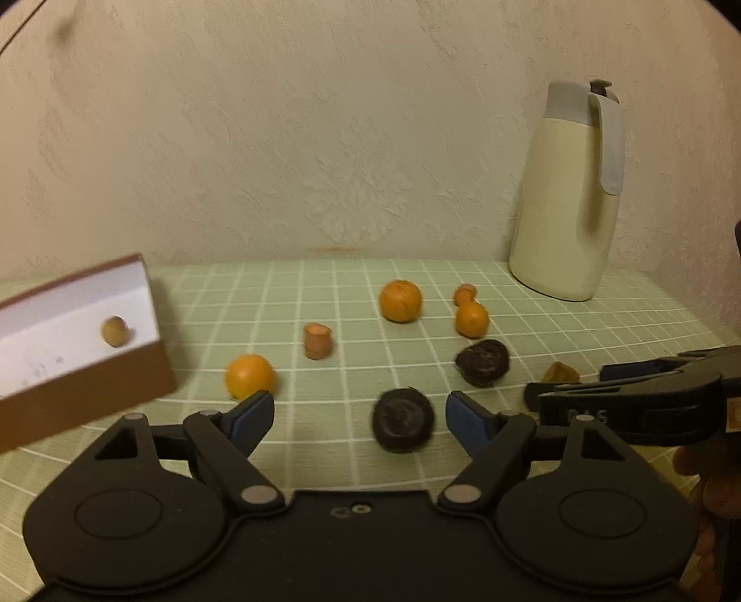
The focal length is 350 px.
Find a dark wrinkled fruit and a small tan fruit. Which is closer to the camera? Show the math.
Dark wrinkled fruit: pixel (402, 419), depth ≈ 19.3 cm
Small tan fruit: pixel (115, 330), depth ≈ 25.2 cm
Comparison: 19.3 < 25.2
Closer to the camera: dark wrinkled fruit
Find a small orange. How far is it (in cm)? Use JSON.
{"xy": [250, 376], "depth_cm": 21.3}
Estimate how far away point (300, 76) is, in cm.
34.2
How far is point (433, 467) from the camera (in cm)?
18.8
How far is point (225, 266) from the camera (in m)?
0.417
